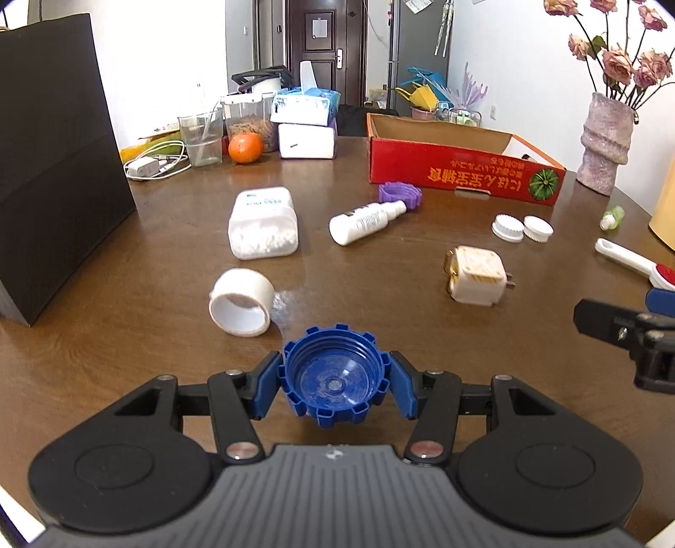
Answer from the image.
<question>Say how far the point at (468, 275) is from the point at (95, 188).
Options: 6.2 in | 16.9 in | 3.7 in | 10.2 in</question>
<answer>16.9 in</answer>
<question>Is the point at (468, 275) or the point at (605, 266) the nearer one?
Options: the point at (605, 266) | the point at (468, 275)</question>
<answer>the point at (468, 275)</answer>
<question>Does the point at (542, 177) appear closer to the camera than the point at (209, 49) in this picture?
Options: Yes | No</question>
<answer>Yes</answer>
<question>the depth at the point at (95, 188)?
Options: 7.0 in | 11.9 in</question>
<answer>11.9 in</answer>
